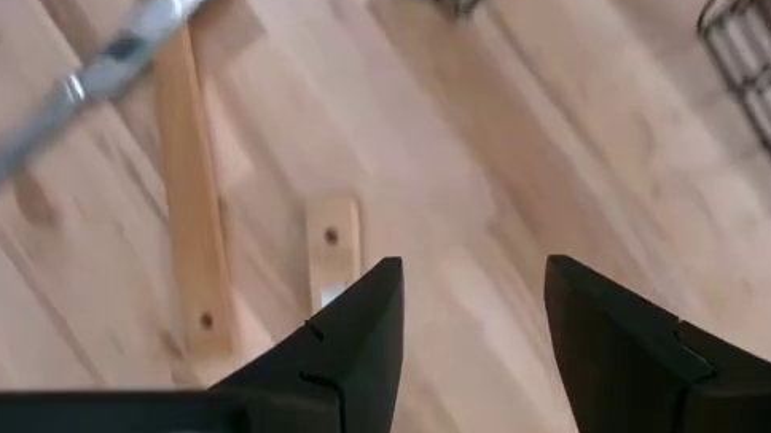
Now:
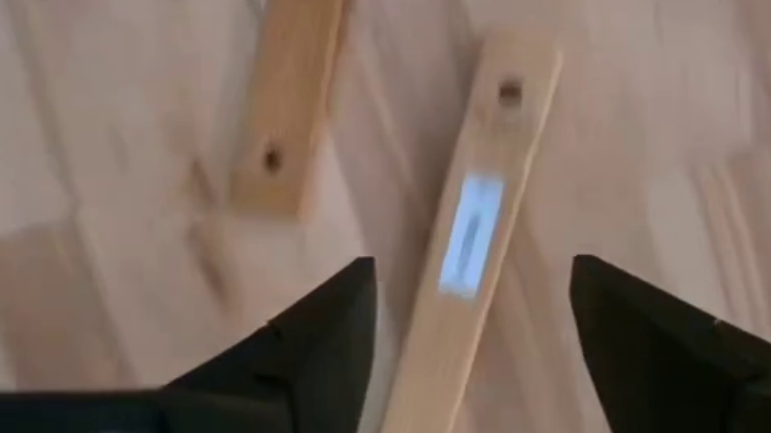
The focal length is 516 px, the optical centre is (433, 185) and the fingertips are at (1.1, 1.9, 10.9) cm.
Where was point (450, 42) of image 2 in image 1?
[287, 210]
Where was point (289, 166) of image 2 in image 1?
[217, 322]
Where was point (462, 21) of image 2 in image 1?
[291, 191]
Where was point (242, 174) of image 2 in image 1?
[190, 335]
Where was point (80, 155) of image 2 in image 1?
[92, 350]
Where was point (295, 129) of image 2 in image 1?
[213, 298]
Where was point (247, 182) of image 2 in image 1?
[195, 339]
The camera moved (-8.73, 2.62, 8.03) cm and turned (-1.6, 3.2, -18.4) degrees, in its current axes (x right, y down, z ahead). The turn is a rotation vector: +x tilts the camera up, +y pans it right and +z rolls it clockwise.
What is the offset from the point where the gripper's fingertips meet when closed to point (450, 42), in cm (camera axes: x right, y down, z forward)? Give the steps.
Match in image 1: (287, 210)
Lens distortion: small
With the camera's turn undone = (287, 210) rotated by (1.6, -3.2, 18.4) degrees = (258, 143)
Shift in x = 258 - 450 = -192 px
Pixels from centre = 258 - 433 = -175 px
Depth = (focal length × move right - pixels from centre × move ahead) / shift = (516 × (-8.73) - (-175) × 8.03) / (-192) = (-4504.68 - (-1405.25)) / (-192) = -3099.43 / (-192) = 16.1 cm
Right of the camera = (x - centre x) × depth / focal length = (450 - 433) × 16.1 / 516 = 0.5 cm
Down from the camera = (y - centre y) × depth / focal length = (42 - 185) × 16.1 / 516 = -4.5 cm
From the fingertips = (right, down, depth) - fingertips = (0.5, -4.5, 16.1) - (1.1, 1.9, 10.9) = (-0.6, -6.4, 5.2) cm
If I closed now, would that point be between the fingertips? no
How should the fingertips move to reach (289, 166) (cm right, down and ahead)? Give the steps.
Match in image 1: (217, 322)
Lens distortion: small
With the camera's turn undone = (217, 322) rotated by (1.6, -3.2, 18.4) degrees = (153, 229)
Shift in x = 153 - 289 = -136 px
Pixels from centre = 153 - 433 = -280 px
Depth = (focal length × move right - pixels from centre × move ahead) / shift = (516 × (-8.73) - (-280) × 8.03) / (-136) = (-4504.68 - (-2248.4)) / (-136) = -2256.28 / (-136) = 16.6 cm
Right of the camera = (x - centre x) × depth / focal length = (289 - 433) × 16.6 / 516 = -4.6 cm
Down from the camera = (y - centre y) × depth / focal length = (166 - 185) × 16.6 / 516 = -0.6 cm
From the fingertips = (right, down, depth) - fingertips = (-4.6, -0.6, 16.6) - (1.1, 1.9, 10.9) = (-5.7, -2.5, 5.7) cm
If I closed now, would that point be between the fingertips? no
